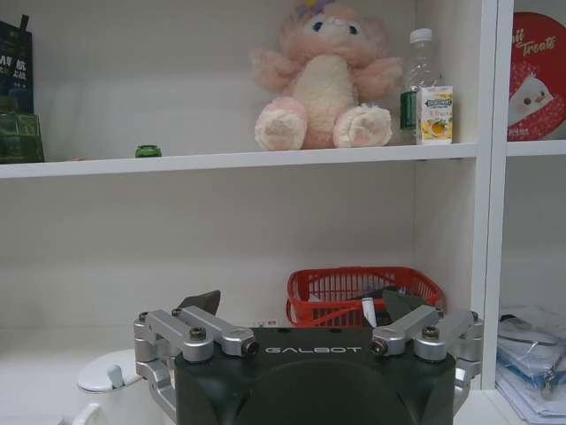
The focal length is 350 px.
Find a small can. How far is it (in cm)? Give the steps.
Location: (146, 150)
Edges: (136, 151), (160, 151)
Size in pixels = 160 − 136 = 24 px
Actual size ≈ 3.6 cm
Distance = focal length × actual size / size in pixels = 350 × 3.6 / 24 = 52.5 cm
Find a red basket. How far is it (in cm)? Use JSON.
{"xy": [334, 287], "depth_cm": 71.2}
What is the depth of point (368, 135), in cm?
46.9
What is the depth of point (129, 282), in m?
0.741
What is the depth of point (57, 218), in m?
0.726
